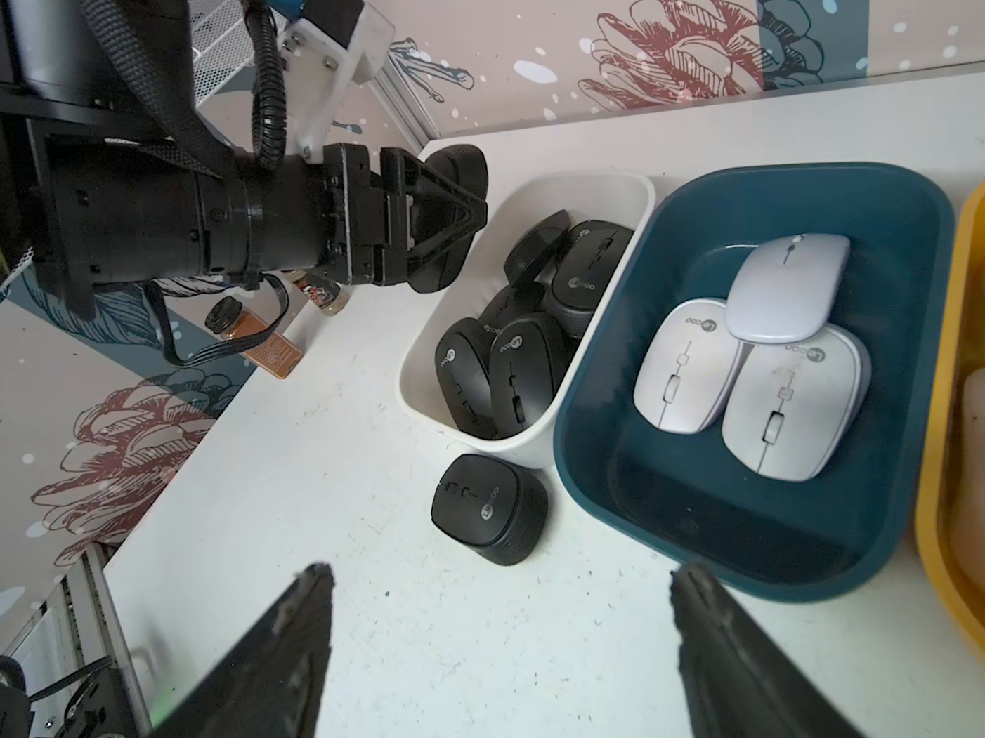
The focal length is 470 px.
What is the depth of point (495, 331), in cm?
41.2
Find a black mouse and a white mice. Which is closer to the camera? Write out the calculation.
Black mouse: at (462, 346), depth: about 38.1 cm
White mice: at (799, 387), depth: about 26.3 cm
Depths: 26.3 < 38.1
Answer: white mice
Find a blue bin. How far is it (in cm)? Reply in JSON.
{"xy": [795, 542], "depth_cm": 24.7}
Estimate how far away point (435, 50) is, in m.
0.706
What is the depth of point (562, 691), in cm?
26.5
